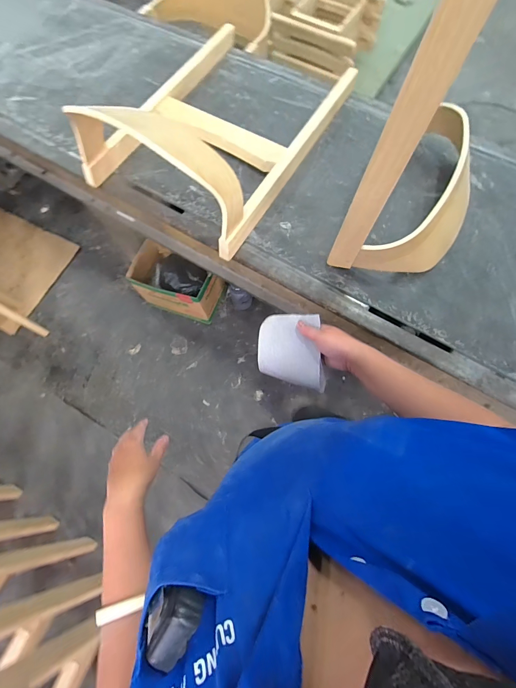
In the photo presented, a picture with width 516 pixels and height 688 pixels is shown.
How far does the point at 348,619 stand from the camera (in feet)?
0.660

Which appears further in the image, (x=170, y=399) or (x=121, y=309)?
(x=121, y=309)

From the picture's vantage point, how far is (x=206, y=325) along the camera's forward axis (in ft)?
5.165

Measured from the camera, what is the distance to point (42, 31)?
120.3cm

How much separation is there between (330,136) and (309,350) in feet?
2.522

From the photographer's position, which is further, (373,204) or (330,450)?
(373,204)

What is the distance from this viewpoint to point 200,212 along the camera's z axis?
918 millimetres

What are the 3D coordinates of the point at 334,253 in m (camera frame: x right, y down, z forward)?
(0.190, -0.226, 0.789)

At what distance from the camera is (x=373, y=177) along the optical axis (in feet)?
1.810

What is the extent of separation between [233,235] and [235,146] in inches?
11.75

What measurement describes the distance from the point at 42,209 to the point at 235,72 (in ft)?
4.536

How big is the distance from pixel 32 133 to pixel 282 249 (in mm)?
946

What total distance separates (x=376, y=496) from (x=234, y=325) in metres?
1.345

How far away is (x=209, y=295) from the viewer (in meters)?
1.417

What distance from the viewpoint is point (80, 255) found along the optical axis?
1679mm

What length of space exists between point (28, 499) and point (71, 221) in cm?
146.7

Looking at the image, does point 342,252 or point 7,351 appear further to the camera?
point 7,351

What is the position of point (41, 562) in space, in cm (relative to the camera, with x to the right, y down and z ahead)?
(-75.1, 75.9, 110.3)

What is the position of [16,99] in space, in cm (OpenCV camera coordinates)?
(-83.4, -84.6, 109.9)

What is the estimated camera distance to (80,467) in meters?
1.399

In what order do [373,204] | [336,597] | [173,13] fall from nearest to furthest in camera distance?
[336,597]
[373,204]
[173,13]

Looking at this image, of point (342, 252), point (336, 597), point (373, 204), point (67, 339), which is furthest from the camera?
point (67, 339)

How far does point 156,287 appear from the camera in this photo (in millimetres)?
1409
